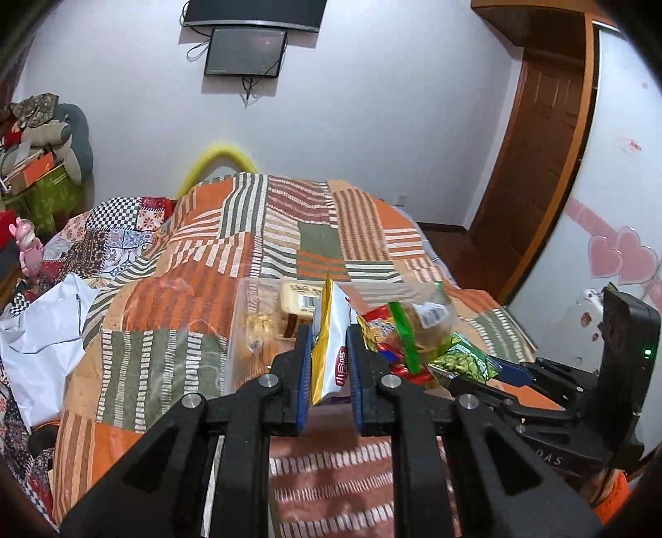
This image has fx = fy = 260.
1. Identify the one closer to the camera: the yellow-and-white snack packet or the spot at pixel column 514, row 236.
yellow-and-white snack packet
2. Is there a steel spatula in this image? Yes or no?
No.
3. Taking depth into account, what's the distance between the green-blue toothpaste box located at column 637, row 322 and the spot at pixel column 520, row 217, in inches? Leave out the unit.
Not in this picture.
